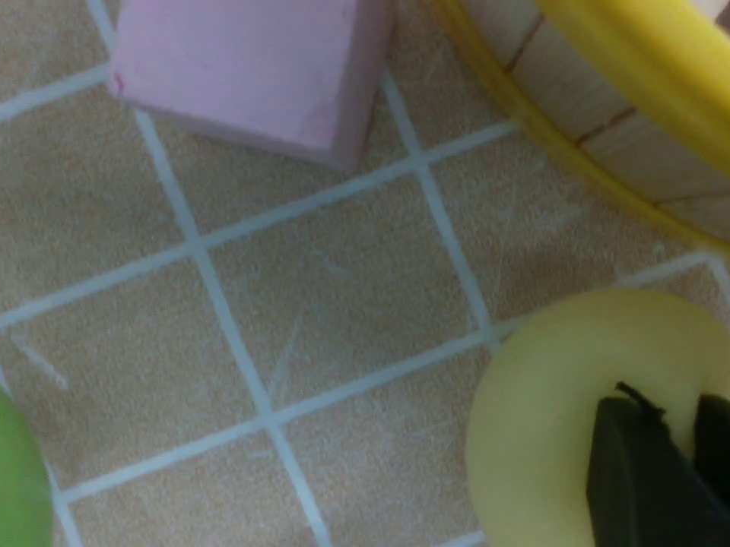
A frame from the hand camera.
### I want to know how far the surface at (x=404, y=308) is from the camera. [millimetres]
Roughly 138 millimetres.

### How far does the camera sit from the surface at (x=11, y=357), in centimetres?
Roughly 14.2 centimetres.

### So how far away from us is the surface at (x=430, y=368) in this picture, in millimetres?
Roughly 139 millimetres.

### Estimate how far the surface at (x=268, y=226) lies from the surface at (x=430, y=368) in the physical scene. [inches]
Roughly 1.7 inches.

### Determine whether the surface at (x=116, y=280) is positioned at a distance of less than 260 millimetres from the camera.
Yes.

